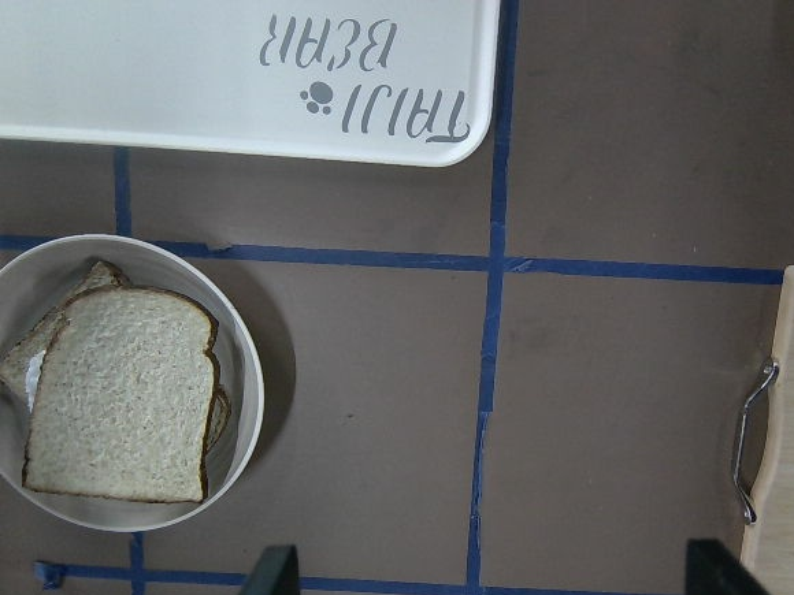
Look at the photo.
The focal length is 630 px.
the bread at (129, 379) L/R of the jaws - left
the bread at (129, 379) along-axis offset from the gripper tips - 23.5 centimeters
